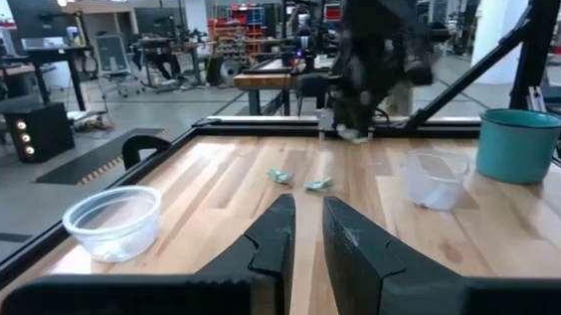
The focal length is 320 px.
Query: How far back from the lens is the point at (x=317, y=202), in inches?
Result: About 18.7 in.
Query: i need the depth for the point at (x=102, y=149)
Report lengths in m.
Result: 3.146 m.
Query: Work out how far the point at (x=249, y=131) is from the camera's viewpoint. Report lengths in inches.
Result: Its depth is about 30.9 in.
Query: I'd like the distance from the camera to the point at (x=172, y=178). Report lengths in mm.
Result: I'd estimate 576 mm.
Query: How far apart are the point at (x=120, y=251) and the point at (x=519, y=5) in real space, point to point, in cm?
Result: That's roughly 424.6 cm.
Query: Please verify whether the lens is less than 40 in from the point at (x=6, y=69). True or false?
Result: false
